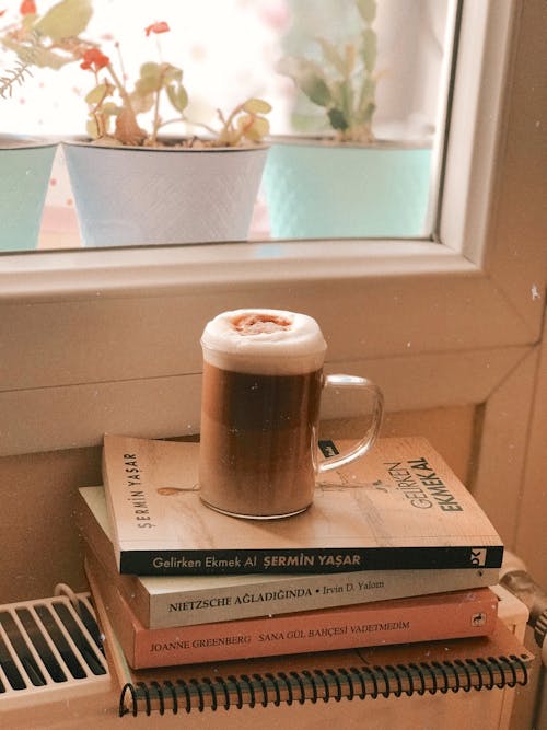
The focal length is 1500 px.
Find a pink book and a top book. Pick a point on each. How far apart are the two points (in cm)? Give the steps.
Pink book: pixel (295, 627), depth ≈ 78.3 cm
Top book: pixel (313, 540), depth ≈ 79.5 cm
Gap in the image plane ≈ 4.5 cm
Depth gap = 79.5 − 78.3 = 1.2 cm
Distance = √(gap in the image plane² + depth gap²) = √(4.5² + 1.2²) = 4.7 cm
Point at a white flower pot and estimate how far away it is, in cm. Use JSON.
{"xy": [164, 192], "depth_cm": 90.5}
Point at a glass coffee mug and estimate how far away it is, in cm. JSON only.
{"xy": [267, 414], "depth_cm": 79.1}
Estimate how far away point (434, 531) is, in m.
0.81
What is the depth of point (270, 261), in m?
0.92
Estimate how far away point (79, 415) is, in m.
0.88
